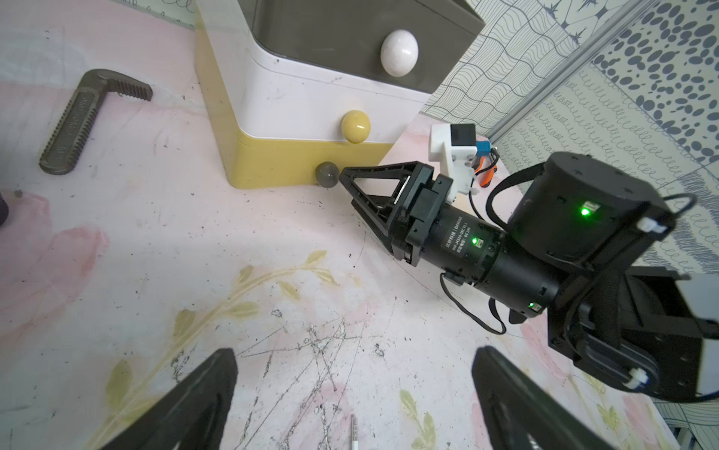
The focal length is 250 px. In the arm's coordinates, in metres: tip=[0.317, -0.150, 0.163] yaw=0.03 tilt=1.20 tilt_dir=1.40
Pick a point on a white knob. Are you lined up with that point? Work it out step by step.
White knob: at (400, 50)
Spot straight below the gripper: (271, 401)
Gap right in the image ~ 0.016 m
Gap up in the image ~ 0.186 m
Image right, in the arm's axes = (cos(yaw), sin(yaw)) = (cos(0.03), sin(0.03)) = (1.000, 0.030)
Image up, in the arm's axes = (-sin(yaw), cos(yaw)) = (-0.030, 1.000)
Move = gap right * image right + gap up * image up = 0.016 * (1.000, 0.030) + 0.186 * (-0.030, 1.000) = (0.010, 0.186) m
New position = tip + move = (0.317, -0.150) + (0.010, 0.186) = (0.327, 0.036) m
Distance to move = sqrt(0.010**2 + 0.186**2) = 0.186 m
Lined up (within 0.02 m)? 0.186 >= 0.02, so no
